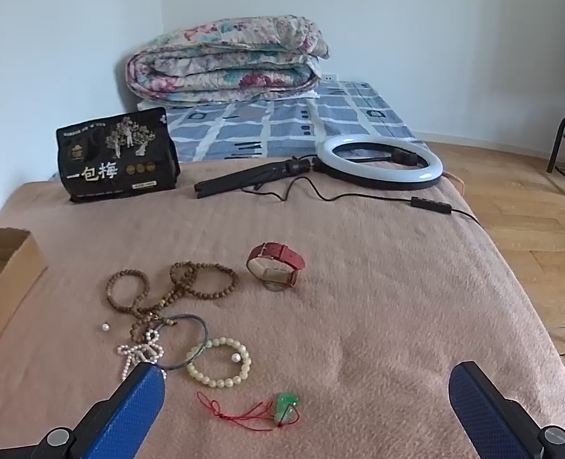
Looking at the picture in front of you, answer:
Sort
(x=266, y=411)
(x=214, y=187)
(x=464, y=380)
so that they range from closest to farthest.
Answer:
(x=464, y=380)
(x=266, y=411)
(x=214, y=187)

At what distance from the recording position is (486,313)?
1.060 feet

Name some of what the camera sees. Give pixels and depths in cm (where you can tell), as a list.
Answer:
- jewelry [182,324]: 33.9 cm
- pendant [285,405]: 25.9 cm
- watch [276,266]
- ring light [380,165]
- bead bracelet [219,364]
- blanket [369,286]: 37.2 cm

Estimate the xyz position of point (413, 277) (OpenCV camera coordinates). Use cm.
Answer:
(15.4, 5.6, 37.7)

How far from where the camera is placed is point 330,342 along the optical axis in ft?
1.023

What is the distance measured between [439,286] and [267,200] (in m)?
0.297

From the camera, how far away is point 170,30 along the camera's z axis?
1427 mm

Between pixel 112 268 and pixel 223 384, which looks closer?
pixel 223 384

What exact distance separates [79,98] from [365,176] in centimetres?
93.5

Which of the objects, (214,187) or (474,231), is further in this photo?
(214,187)

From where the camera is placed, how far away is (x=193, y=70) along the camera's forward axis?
1.115 metres

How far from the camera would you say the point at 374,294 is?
0.361 meters

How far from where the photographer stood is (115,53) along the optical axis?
1.057m

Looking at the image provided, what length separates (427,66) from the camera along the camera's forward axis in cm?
147.2

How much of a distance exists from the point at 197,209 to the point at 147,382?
45.6cm

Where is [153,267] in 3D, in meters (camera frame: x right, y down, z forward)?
(-0.170, 0.047, 0.418)

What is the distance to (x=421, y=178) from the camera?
1.814 feet

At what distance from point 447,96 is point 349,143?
3.991ft
